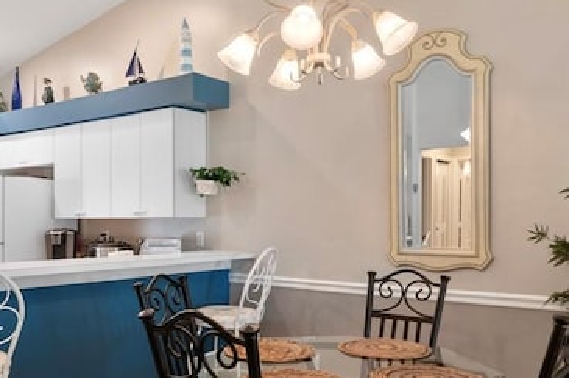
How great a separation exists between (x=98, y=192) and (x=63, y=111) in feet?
2.53

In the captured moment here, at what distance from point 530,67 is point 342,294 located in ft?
5.37

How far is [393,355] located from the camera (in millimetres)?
2379

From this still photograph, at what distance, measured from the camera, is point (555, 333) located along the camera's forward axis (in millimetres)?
1647

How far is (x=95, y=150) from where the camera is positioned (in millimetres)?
4571

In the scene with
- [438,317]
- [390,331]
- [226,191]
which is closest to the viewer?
[438,317]

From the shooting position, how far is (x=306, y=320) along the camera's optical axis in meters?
3.85

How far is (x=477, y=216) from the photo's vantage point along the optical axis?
3.21 m

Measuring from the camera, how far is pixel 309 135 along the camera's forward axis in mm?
3871

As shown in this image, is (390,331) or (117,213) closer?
(390,331)

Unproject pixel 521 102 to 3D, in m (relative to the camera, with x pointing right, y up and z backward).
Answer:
(1.20, 0.43, -3.13)

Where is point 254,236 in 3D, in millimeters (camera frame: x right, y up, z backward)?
(-210, -336, -4111)

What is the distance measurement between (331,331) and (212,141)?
163 centimetres

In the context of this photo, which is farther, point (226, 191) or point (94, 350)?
point (226, 191)

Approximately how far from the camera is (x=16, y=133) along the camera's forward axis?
5159 millimetres

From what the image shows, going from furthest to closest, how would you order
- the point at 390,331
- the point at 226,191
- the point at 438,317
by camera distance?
the point at 226,191, the point at 390,331, the point at 438,317

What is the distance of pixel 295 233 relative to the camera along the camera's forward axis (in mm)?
3906

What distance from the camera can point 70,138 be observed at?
15.6ft

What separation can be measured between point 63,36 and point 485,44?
11.9ft

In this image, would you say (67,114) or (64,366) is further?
(67,114)

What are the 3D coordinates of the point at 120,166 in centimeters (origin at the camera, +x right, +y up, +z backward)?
(-123, 17, -440)

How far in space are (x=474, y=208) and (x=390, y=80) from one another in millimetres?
885

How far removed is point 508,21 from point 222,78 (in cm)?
196
